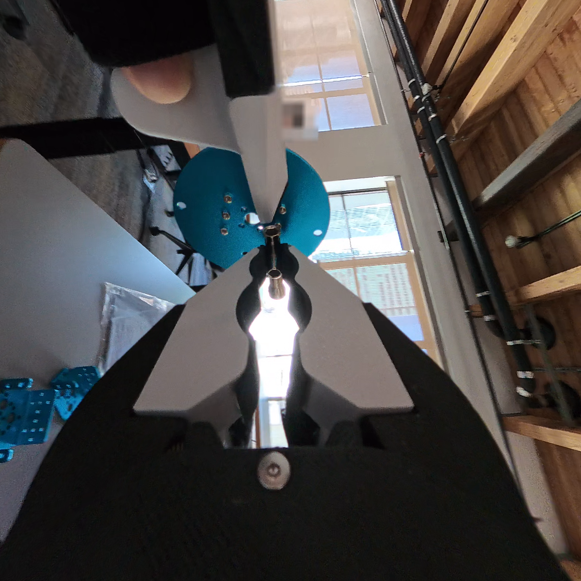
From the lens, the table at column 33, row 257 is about 25.6 centimeters away.
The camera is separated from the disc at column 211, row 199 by 13.1 centimeters.
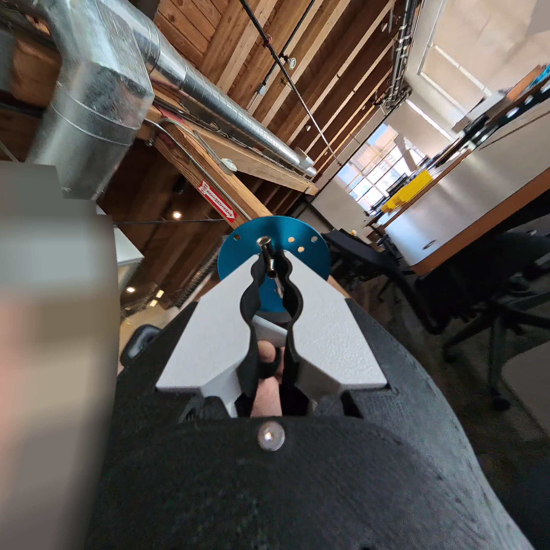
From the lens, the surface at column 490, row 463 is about 79.6 centimeters away.
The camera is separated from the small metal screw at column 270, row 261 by 14.6 centimeters.
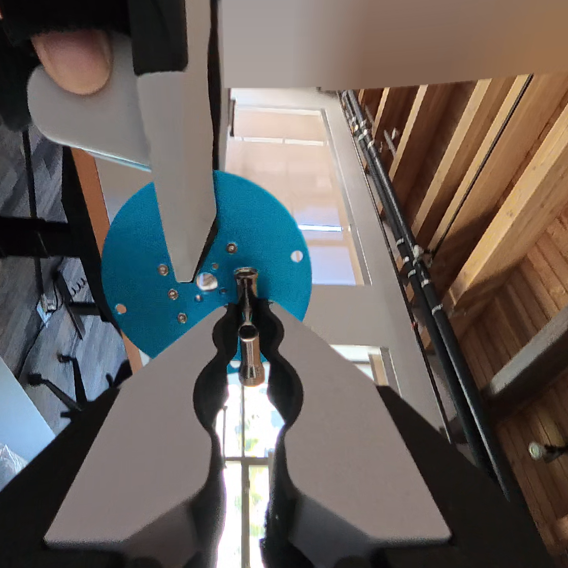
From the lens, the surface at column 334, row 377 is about 9.7 centimeters away.
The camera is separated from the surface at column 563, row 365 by 298.4 centimeters.
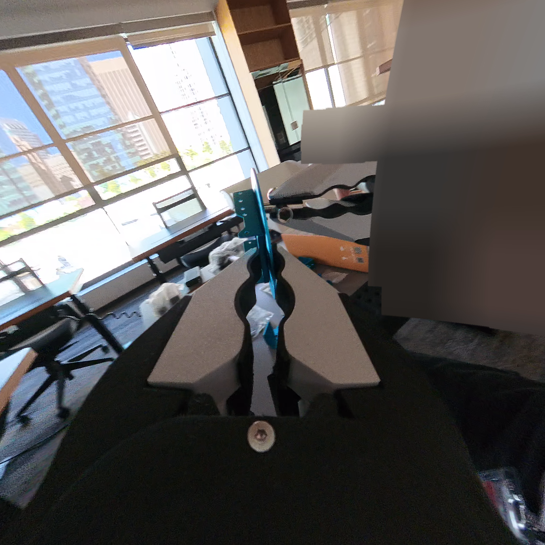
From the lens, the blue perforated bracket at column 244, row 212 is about 11.9 centimeters away.
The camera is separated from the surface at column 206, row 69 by 344.5 centimeters.
